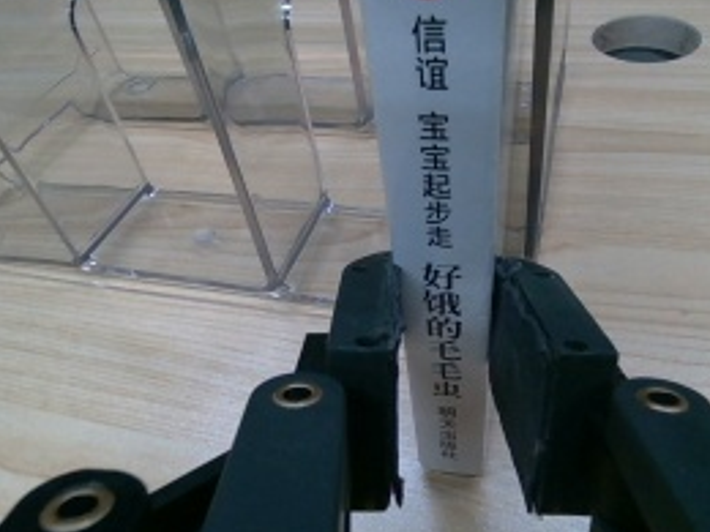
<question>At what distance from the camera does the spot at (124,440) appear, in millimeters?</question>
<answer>approx. 176 millimeters</answer>
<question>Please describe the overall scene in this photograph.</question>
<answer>A black two-jawed gripper holds a slim, pale book upright, with Chinese characters printed along its spine. Behind it, a transparent divided holder stands on a light wood-grain surface. A round hole is visible in the surface at the upper right.</answer>
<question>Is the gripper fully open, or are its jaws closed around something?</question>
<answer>Closed around an object</answer>
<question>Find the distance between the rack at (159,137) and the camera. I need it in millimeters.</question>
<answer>approx. 294 millimeters</answer>
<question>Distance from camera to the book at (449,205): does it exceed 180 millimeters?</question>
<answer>nope</answer>
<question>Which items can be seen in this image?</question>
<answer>Book, transparent divided holder, black gripper, wood-grain surface with a round hole</answer>
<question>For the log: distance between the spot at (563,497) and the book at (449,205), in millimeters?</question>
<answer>approx. 44 millimeters</answer>
